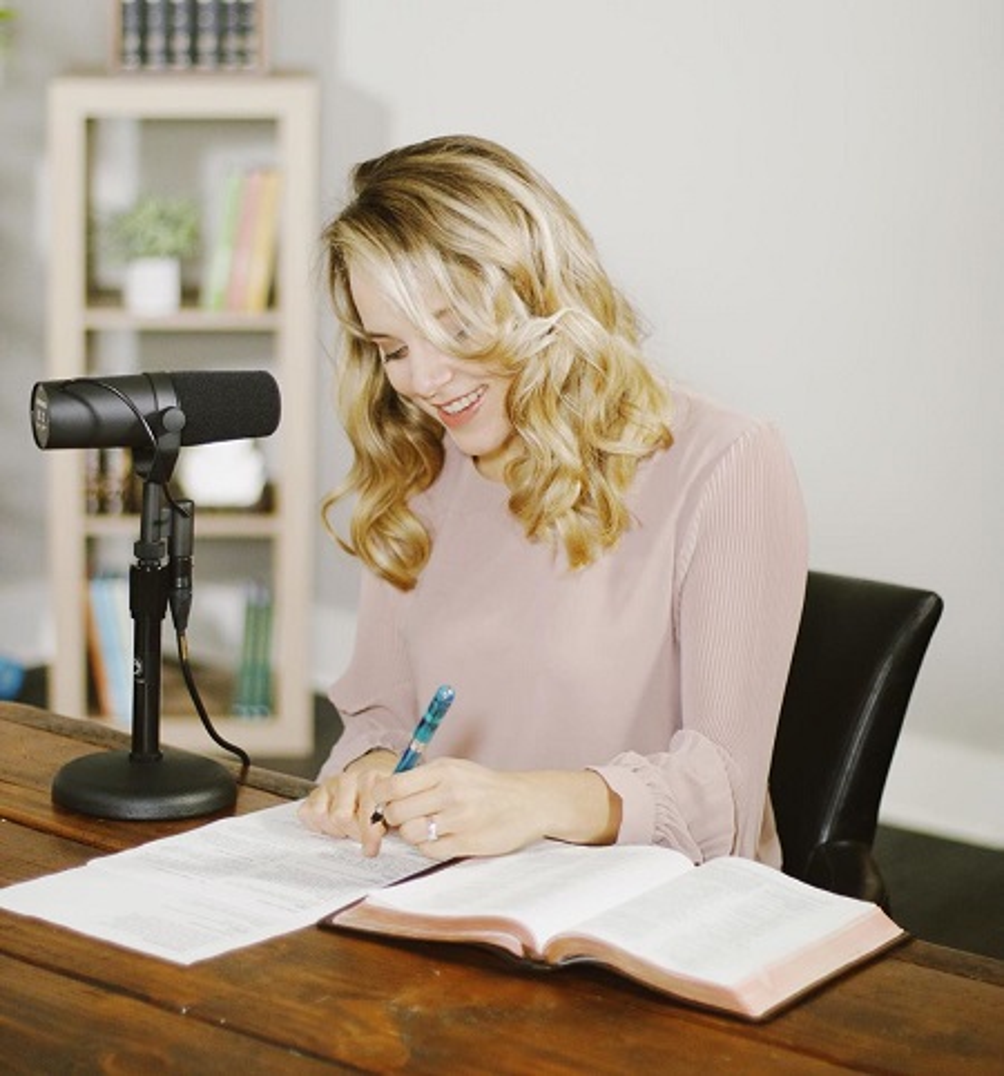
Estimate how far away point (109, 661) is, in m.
4.207
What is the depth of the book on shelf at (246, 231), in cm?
411.7
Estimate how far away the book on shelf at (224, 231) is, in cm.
413.7
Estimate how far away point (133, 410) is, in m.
1.588
